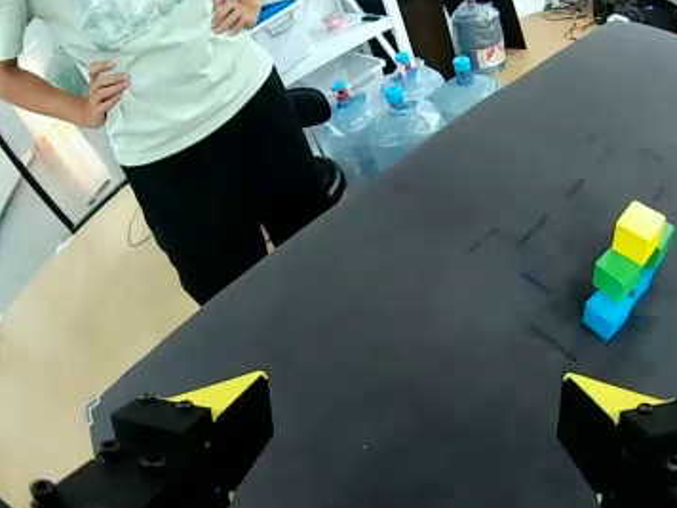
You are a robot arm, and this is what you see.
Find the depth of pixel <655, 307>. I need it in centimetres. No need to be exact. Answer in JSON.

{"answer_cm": 26}

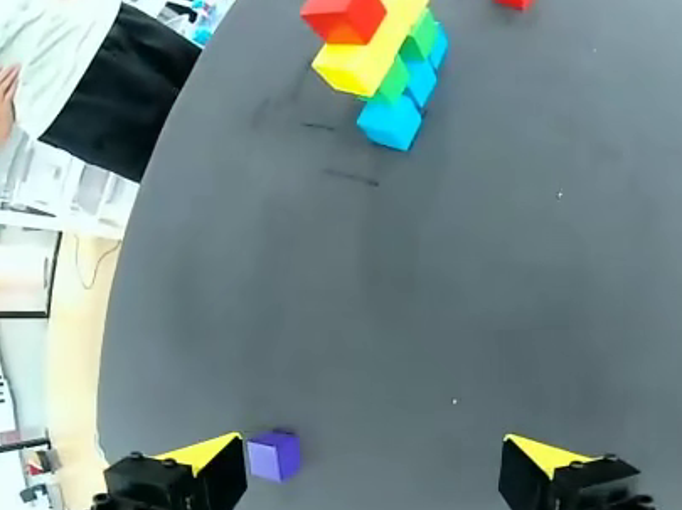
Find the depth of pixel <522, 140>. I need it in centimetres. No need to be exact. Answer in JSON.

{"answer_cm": 21}

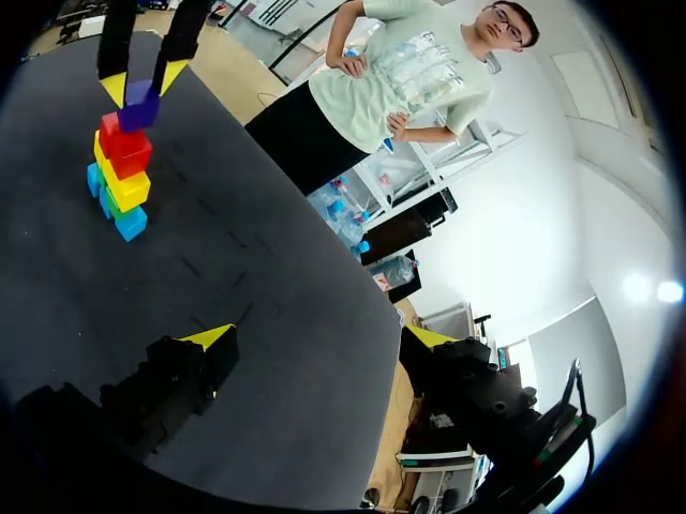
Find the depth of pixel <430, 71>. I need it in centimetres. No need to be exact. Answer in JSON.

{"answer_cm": 45}

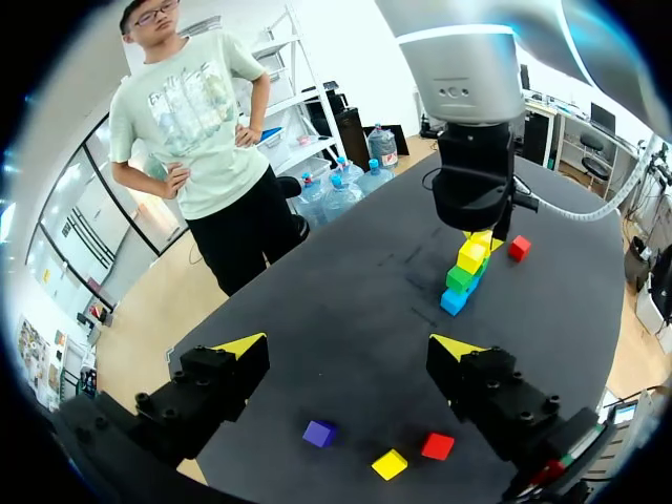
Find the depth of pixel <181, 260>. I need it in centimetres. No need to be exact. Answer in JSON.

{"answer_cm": 212}

